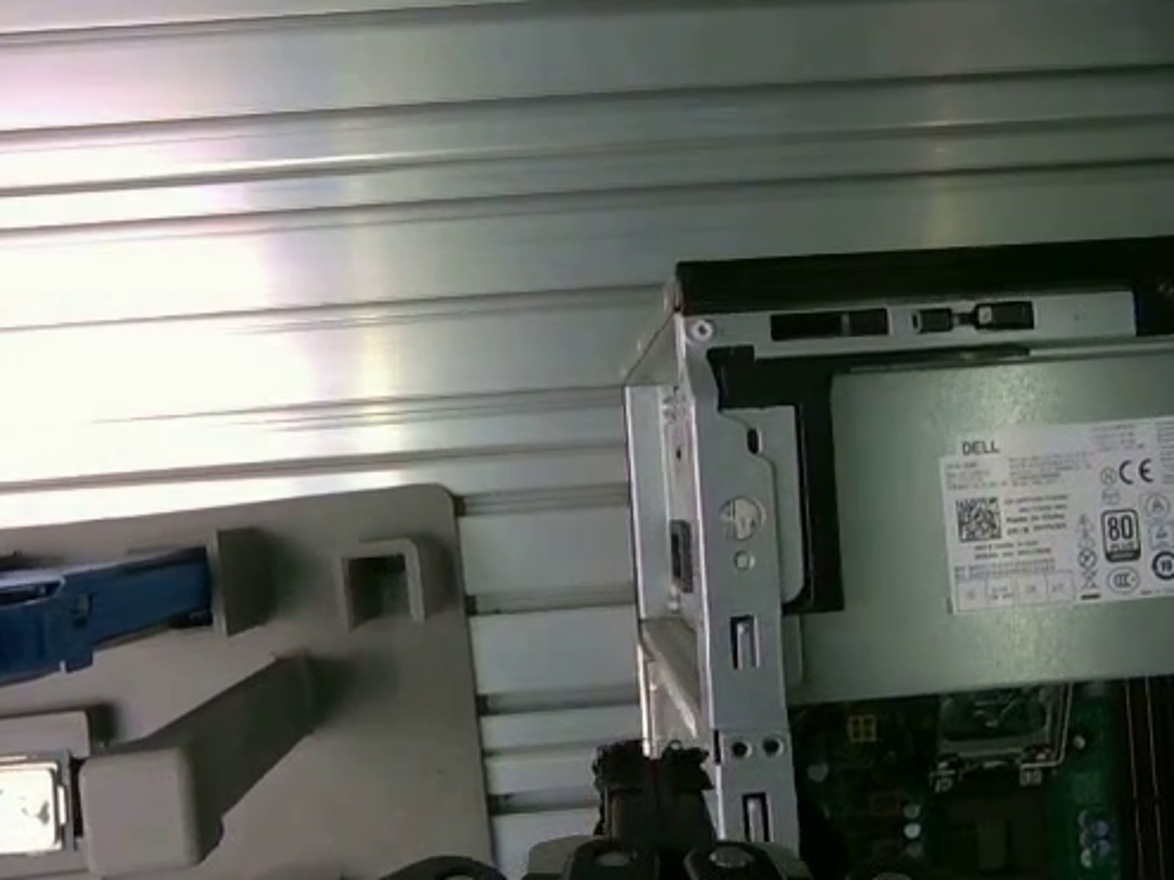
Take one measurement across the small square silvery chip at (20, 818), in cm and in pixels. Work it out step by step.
Physical size ≈ 3.5 cm
Edges: (20, 760), (20, 855)
Apparent size = 855 - 760 = 95 px
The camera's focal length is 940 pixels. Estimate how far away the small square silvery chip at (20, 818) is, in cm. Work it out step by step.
Distance from the camera = focal length * physical size / apparent size = 940 * 3.5 / 95 = 34.6 cm
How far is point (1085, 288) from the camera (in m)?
0.211
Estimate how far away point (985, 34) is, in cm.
38.2
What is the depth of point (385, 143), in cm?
37.5
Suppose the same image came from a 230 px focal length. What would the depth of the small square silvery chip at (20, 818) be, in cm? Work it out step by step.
Distance from the camera = focal length * physical size / apparent size = 230 * 3.5 / 95 = 8.5 cm
